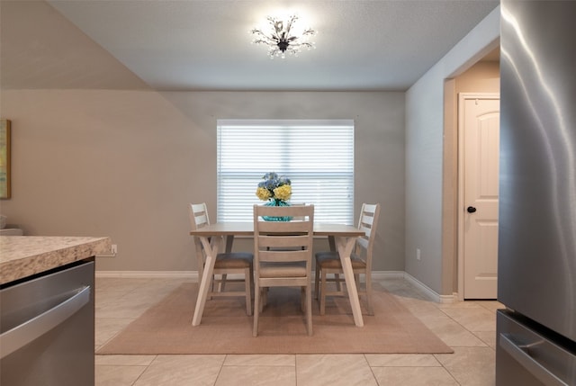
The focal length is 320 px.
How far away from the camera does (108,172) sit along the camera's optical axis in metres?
4.21

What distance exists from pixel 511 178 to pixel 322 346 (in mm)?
1769

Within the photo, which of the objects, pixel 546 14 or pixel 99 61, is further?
pixel 99 61

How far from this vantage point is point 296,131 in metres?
4.25

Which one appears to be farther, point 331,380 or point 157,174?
point 157,174

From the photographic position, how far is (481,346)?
224 cm

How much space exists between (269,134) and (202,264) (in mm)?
2077

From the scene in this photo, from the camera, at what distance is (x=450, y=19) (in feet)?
8.17

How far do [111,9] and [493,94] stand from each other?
3545 millimetres

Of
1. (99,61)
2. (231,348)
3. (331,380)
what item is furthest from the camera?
(99,61)

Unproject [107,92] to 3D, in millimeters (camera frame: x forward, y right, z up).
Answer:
(4180, -2337, 1305)

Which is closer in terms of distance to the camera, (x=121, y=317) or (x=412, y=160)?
(x=121, y=317)

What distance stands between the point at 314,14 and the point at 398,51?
1064mm

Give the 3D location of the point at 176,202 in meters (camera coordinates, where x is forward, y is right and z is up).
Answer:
(4.21, -1.45, -0.13)

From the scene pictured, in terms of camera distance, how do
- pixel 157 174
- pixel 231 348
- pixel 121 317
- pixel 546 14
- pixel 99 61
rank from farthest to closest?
pixel 157 174 > pixel 99 61 > pixel 121 317 > pixel 231 348 > pixel 546 14

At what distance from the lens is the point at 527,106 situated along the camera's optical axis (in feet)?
2.73

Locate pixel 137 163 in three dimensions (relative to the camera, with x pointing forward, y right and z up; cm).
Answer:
(420, -196, 39)

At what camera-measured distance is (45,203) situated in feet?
13.7

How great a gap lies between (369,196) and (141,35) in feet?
10.1

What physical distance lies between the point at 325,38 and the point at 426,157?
174cm

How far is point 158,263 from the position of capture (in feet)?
13.8

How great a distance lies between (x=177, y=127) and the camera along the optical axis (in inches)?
166

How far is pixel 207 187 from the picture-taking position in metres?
4.21
